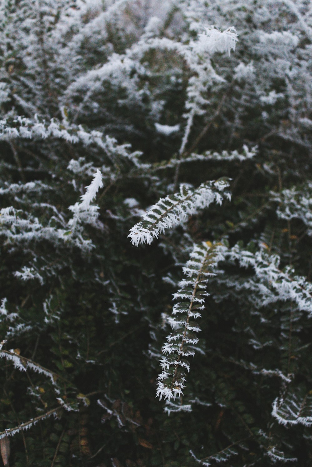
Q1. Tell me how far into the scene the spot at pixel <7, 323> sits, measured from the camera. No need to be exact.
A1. ~423 mm.

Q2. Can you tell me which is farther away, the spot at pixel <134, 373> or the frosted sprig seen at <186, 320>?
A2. The spot at pixel <134, 373>.

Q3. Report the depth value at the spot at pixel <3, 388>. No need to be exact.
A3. ~418 mm.

